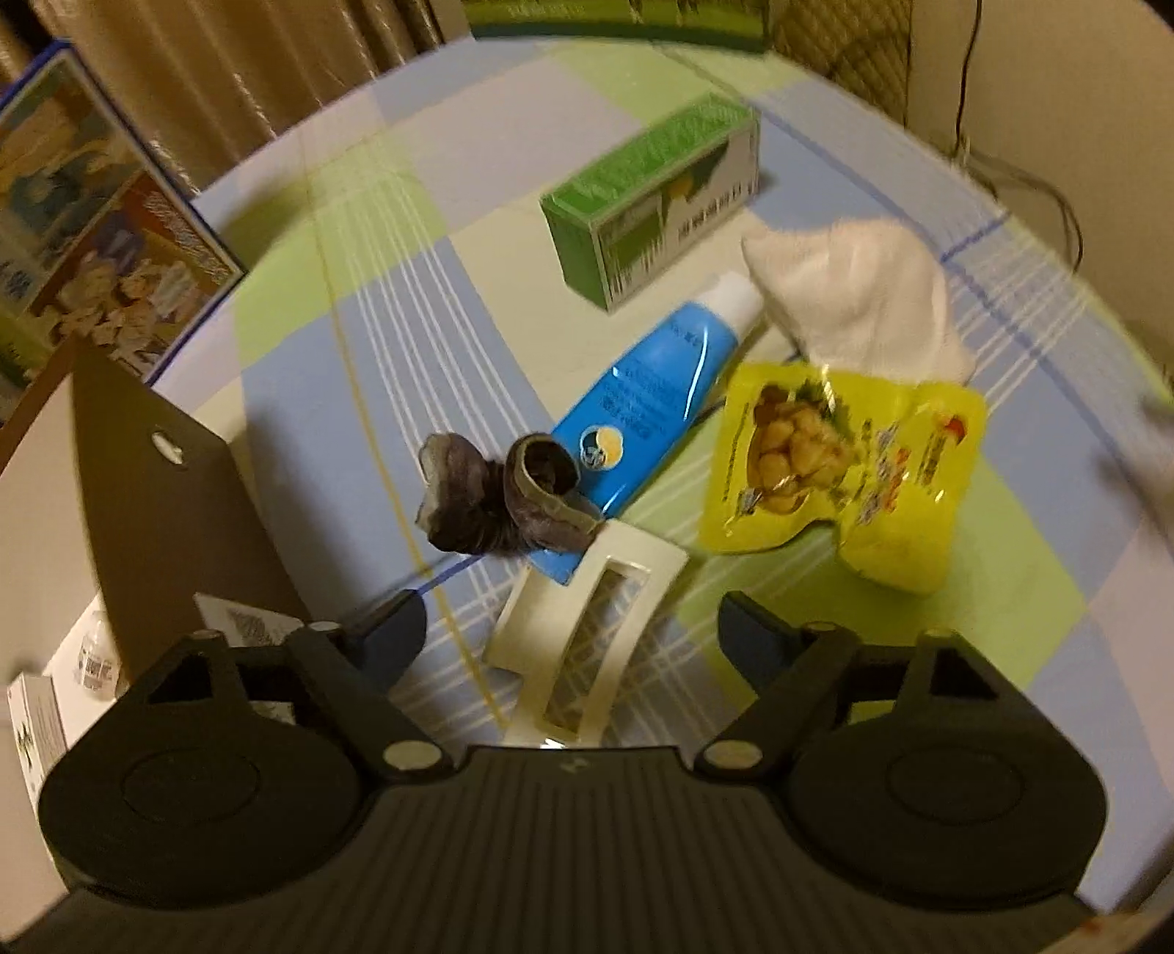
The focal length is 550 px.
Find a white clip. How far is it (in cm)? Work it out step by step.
Position in the image: (536, 627)
Endpoints: (505, 604), (627, 662)
Apparent size = sqrt((627 - 505)^2 + (662 - 604)^2) = 135 px
Physical size: about 4.1 cm
Distance = focal length * physical size / apparent size = 550 * 4.1 / 135 = 16.7 cm
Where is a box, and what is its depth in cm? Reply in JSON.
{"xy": [621, 220], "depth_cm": 20.2}
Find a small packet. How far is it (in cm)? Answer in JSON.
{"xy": [870, 455], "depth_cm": 17.9}
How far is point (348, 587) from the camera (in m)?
0.213
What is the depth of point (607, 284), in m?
0.225
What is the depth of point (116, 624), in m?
0.094
